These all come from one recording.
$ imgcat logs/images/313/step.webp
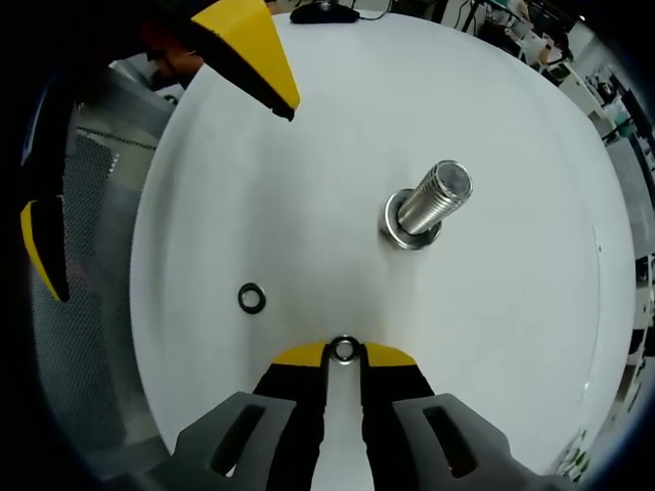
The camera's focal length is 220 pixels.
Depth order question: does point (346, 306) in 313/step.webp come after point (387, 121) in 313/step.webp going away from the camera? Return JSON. {"answer": false}
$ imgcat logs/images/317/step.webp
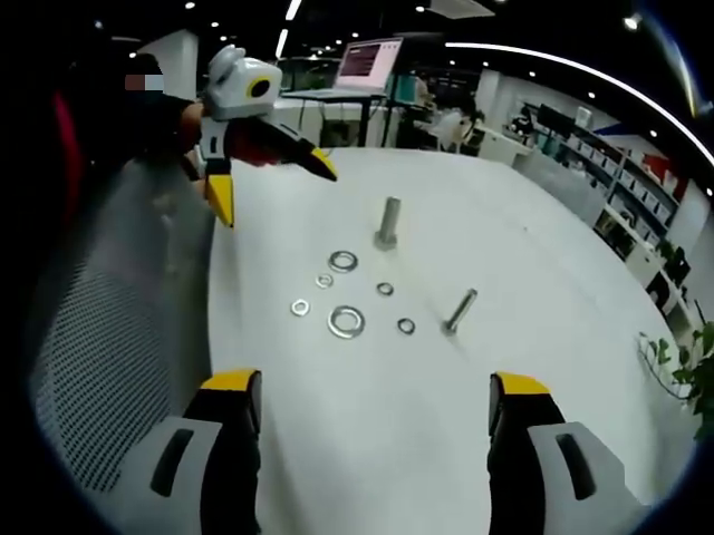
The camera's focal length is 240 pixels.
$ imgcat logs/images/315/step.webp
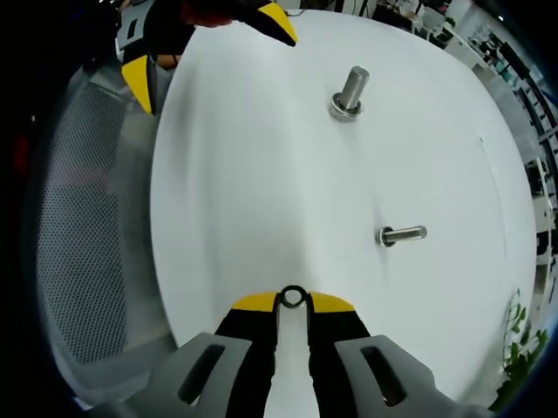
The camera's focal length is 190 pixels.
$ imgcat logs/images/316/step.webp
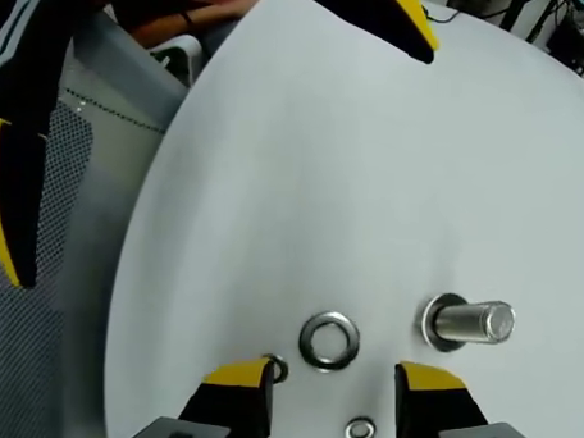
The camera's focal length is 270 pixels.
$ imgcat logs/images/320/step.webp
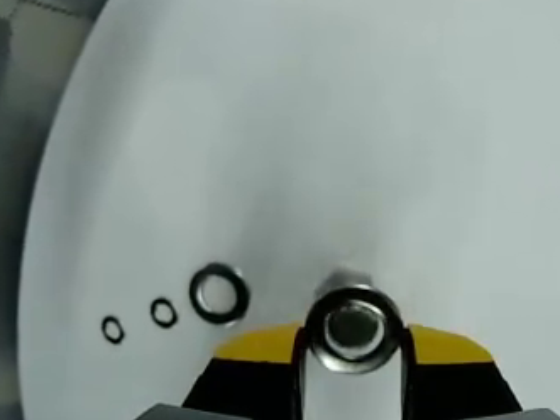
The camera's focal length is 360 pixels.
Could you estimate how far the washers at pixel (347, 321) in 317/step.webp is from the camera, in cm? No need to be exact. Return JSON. {"answer_cm": 23}
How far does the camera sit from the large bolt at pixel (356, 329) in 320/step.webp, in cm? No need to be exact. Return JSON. {"answer_cm": 13}
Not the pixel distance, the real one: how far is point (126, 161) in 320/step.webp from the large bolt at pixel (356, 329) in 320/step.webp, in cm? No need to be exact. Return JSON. {"answer_cm": 17}
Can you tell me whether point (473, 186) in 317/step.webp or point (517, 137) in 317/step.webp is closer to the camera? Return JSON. {"answer": "point (473, 186) in 317/step.webp"}
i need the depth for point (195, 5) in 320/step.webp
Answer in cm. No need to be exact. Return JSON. {"answer_cm": 21}
